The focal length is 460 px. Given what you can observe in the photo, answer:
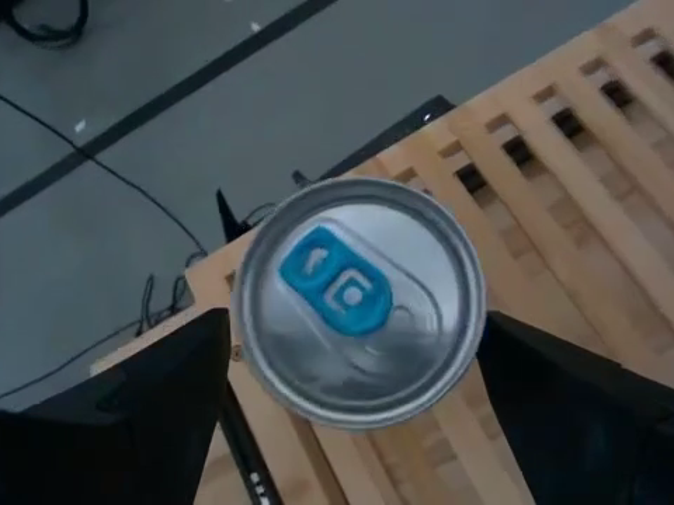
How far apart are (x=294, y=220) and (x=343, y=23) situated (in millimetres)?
1544

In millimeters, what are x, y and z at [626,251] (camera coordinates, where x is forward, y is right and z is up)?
(209, 132, 0)

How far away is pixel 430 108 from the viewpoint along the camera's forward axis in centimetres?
82.1

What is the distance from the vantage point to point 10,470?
0.125ft

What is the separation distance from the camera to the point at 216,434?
15.38 inches

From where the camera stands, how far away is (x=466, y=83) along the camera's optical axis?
1.324 m

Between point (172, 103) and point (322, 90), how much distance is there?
0.527 metres

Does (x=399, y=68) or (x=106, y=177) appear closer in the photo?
(x=399, y=68)

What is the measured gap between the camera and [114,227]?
146.1cm

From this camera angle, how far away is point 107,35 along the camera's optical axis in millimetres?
1659

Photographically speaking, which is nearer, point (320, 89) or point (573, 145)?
point (573, 145)

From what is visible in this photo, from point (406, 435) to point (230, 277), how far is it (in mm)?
122

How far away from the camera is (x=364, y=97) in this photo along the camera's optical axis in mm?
1382

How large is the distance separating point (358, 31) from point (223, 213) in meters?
0.916

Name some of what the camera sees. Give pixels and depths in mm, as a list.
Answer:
- silver canned beverage (360, 303): 91 mm

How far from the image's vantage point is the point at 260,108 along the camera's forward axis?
1.451 metres

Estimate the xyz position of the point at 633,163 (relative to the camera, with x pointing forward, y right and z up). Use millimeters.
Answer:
(216, 139, 42)

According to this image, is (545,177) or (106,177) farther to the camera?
(106,177)
